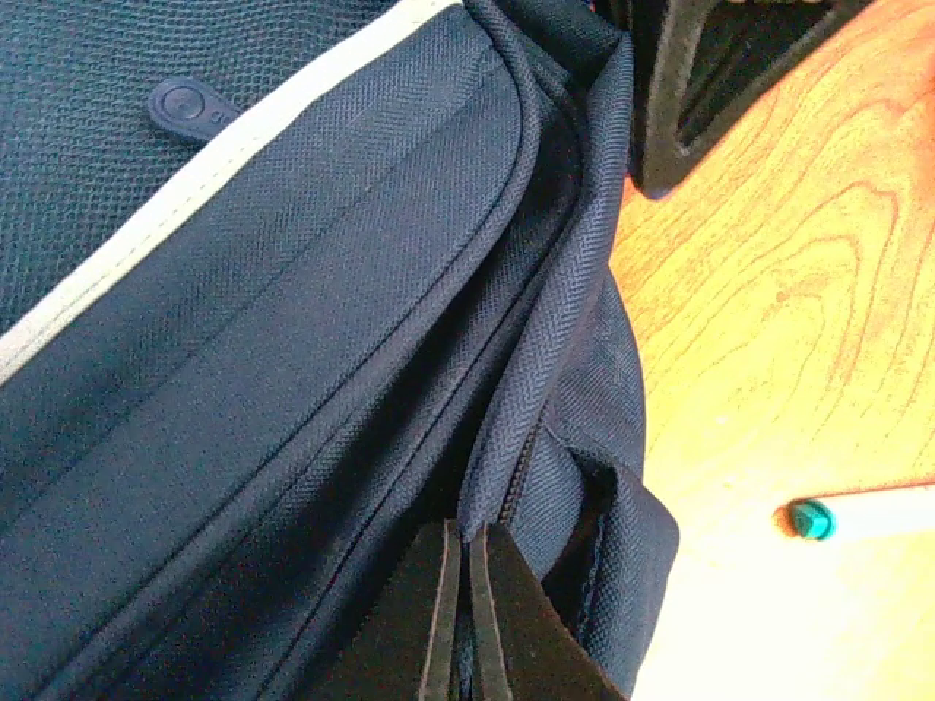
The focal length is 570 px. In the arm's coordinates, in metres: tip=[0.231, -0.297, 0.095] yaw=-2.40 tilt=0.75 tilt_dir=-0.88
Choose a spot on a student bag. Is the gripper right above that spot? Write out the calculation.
Student bag: at (292, 291)
Going straight down, the gripper lands at: (466, 559)
Error right in the image ≈ -0.036 m
Error up in the image ≈ 0.052 m
Image right, in the arm's axes = (cos(yaw), sin(yaw)) = (cos(-2.40), sin(-2.40)) = (-0.737, -0.675)
Image up, in the arm's axes = (-sin(yaw), cos(yaw)) = (0.675, -0.737)
Move = error right × image right + error up × image up = -0.036 × (-0.737, -0.675) + 0.052 × (0.675, -0.737) = (0.062, -0.014) m
New position = tip + move = (0.231, -0.297) + (0.062, -0.014) = (0.293, -0.311) m
Distance to move = √(0.062² + (-0.014)²) = 0.064 m
Lined up (within 0.02 m)? 0.064 ≥ 0.02, so no
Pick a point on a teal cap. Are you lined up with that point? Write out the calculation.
Teal cap: at (814, 520)
Going straight down, the gripper lands at: (466, 559)
Error right in the image ≈ 0.109 m
Error up in the image ≈ 0.008 m
Image right, in the arm's axes = (cos(yaw), sin(yaw)) = (cos(-2.40), sin(-2.40)) = (-0.737, -0.675)
Image up, in the arm's axes = (-sin(yaw), cos(yaw)) = (0.675, -0.737)
Move = error right × image right + error up × image up = 0.109 × (-0.737, -0.675) + 0.008 × (0.675, -0.737) = (-0.075, -0.079) m
New position = tip + move = (0.231, -0.297) + (-0.075, -0.079) = (0.156, -0.376) m
Distance to move = √((-0.075)² + (-0.079)²) = 0.109 m
Lined up (within 0.02 m)? 0.109 ≥ 0.02, so no
